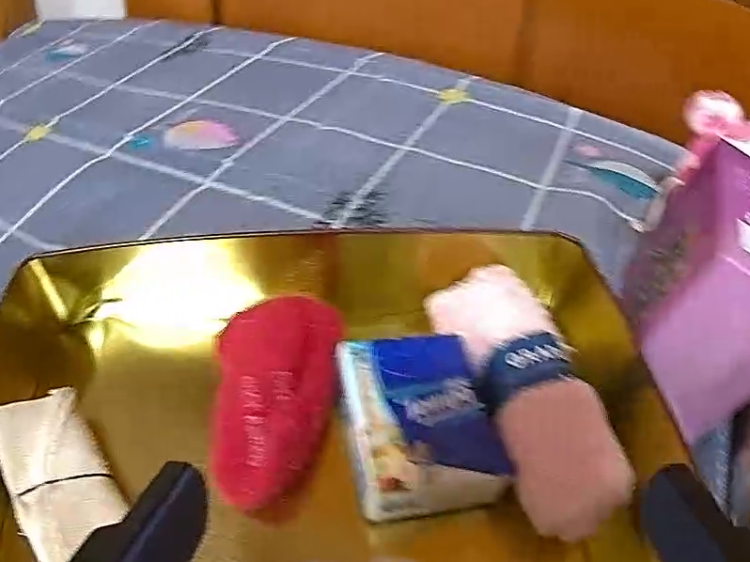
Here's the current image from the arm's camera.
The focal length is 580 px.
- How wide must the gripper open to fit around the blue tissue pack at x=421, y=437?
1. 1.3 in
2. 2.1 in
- 2. 2.1 in
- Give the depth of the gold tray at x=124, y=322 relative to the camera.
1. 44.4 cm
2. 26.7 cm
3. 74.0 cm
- 2. 26.7 cm
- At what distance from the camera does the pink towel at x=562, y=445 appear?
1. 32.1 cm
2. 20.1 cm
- 2. 20.1 cm
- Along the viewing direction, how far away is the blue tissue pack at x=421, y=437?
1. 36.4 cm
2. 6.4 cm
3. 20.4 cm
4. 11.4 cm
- 3. 20.4 cm
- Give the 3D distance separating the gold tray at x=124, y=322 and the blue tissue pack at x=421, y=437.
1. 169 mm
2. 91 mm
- 1. 169 mm
